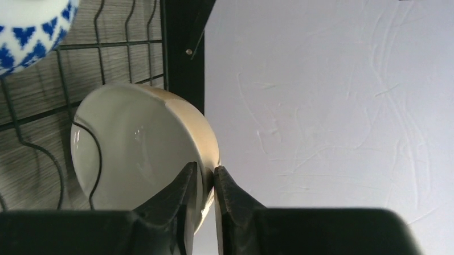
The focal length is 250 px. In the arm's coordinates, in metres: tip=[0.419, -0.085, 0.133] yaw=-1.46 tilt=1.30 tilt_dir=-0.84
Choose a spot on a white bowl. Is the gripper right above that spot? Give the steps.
White bowl: pixel (152, 132)
Going straight down, the gripper lands at: (80, 153)
Offset right in the picture ≈ 0.021 m
Offset up in the picture ≈ 0.015 m
Picture right, in the arm's axes = (cos(yaw), sin(yaw)) = (cos(-1.46), sin(-1.46)) = (0.111, -0.994)
Picture up, in the arm's axes = (-sin(yaw), cos(yaw)) = (0.994, 0.111)
Move = offset right × picture right + offset up × picture up = 0.021 × (0.111, -0.994) + 0.015 × (0.994, 0.111) = (0.017, -0.019) m
Target = tip + move = (0.419, -0.085) + (0.017, -0.019) = (0.436, -0.104) m
Distance to move = √(0.017² + (-0.019)²) = 0.025 m
Lined up (within 0.02 m)? 0.025 ≥ 0.02, so no
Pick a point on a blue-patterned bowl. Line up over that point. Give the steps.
Blue-patterned bowl: pixel (20, 28)
Going straight down, the gripper lands at: (80, 153)
Offset right in the picture ≈ -0.066 m
Offset up in the picture ≈ 0.072 m
Picture right, in the arm's axes = (cos(yaw), sin(yaw)) = (cos(-1.46), sin(-1.46)) = (0.111, -0.994)
Picture up, in the arm's axes = (-sin(yaw), cos(yaw)) = (0.994, 0.111)
Move = offset right × picture right + offset up × picture up = -0.066 × (0.111, -0.994) + 0.072 × (0.994, 0.111) = (0.064, 0.074) m
Target = tip + move = (0.419, -0.085) + (0.064, 0.074) = (0.483, -0.011) m
Distance to move = √(0.064² + 0.074²) = 0.098 m
Lined up before the move (within 0.02 m)? 0.098 ≥ 0.02, so no
